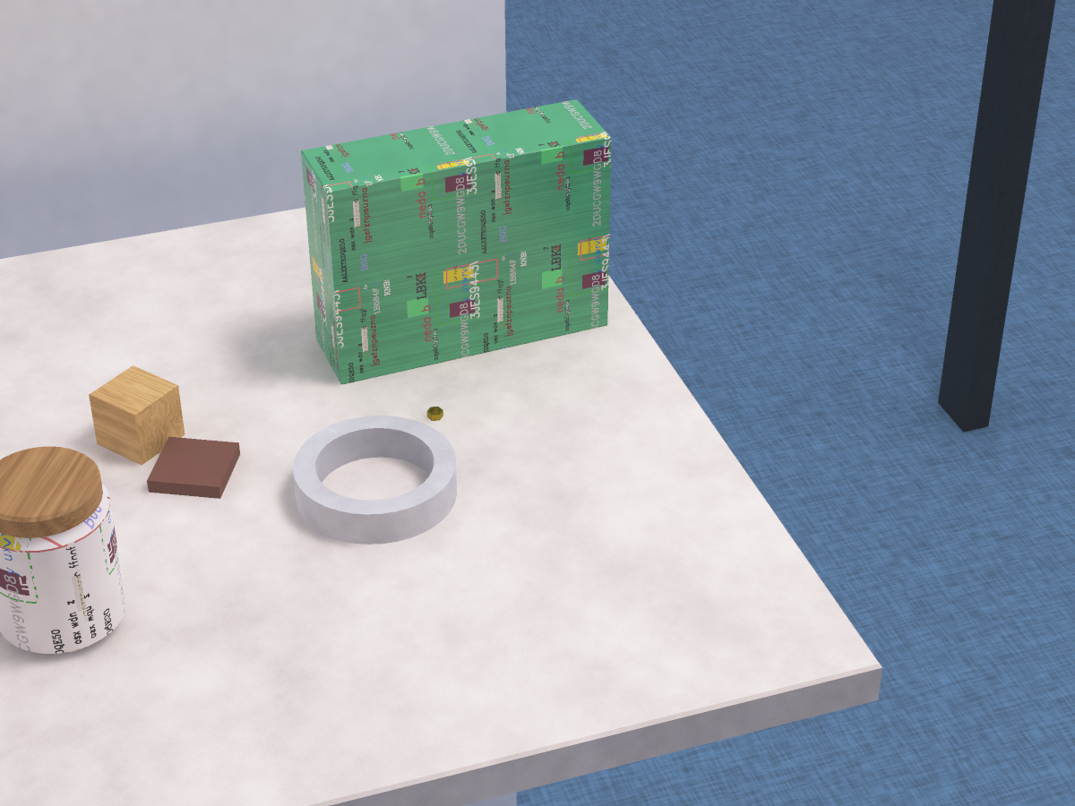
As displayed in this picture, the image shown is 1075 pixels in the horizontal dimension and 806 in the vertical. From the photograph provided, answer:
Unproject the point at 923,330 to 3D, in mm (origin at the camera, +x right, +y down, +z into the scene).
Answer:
(599, -112, 3108)

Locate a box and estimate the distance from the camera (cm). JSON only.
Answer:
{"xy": [458, 238], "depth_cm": 136.0}

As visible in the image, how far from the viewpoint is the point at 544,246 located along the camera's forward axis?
1.390m

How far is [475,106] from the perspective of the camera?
171.7 cm

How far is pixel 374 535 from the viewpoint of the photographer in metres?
1.247

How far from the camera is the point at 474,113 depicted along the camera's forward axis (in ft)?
5.644

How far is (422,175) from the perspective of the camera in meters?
1.321

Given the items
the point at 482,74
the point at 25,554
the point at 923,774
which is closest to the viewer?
the point at 25,554

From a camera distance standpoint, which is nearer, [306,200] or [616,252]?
[306,200]

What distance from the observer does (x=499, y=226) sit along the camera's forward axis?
1.367 meters

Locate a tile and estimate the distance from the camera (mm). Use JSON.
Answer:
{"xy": [193, 467], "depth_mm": 1300}

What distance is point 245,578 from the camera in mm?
1225

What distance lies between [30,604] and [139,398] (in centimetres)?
20.8

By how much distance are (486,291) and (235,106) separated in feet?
1.208

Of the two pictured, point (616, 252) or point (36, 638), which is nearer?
point (36, 638)

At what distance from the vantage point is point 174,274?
151.0 cm

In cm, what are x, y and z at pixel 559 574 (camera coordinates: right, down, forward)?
(1.3, 10.5, 122.6)

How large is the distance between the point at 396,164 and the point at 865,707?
1321 millimetres

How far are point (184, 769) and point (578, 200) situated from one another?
496mm
